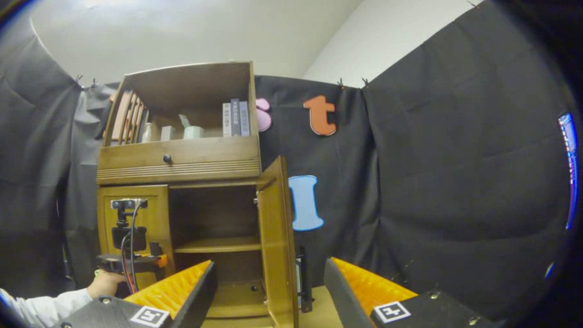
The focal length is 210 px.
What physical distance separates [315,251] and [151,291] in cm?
86.7

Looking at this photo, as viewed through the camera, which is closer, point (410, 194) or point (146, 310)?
point (146, 310)

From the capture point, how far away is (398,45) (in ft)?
3.245

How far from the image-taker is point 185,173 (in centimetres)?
54.2

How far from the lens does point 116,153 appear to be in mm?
489

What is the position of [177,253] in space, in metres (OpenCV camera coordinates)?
(-0.348, 0.313, 0.517)

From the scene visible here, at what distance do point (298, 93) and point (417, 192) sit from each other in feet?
2.894

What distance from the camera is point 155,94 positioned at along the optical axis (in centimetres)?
75.1

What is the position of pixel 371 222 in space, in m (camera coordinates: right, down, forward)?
(0.403, 0.315, 0.937)

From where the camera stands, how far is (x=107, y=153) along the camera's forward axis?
47.7cm

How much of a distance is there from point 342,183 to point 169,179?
0.749 meters

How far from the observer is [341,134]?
1.089 meters

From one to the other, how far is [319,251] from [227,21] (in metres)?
1.906

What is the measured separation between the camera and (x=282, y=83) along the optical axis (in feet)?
3.877

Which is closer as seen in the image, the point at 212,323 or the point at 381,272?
the point at 212,323

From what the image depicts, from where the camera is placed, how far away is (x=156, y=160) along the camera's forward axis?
52.9cm
